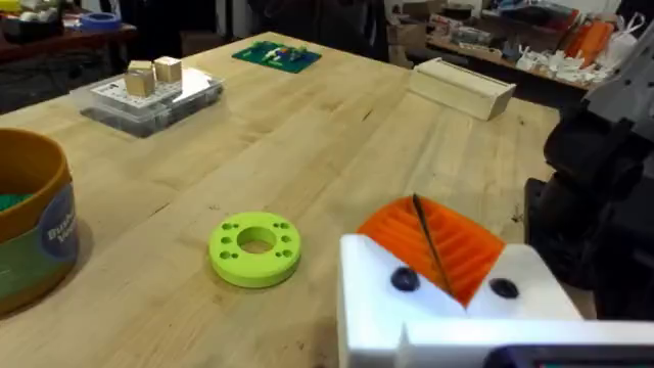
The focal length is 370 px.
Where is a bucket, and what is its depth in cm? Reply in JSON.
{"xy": [30, 230], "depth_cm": 26.1}
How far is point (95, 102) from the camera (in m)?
0.52
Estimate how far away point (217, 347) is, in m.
0.29
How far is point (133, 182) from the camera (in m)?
0.43
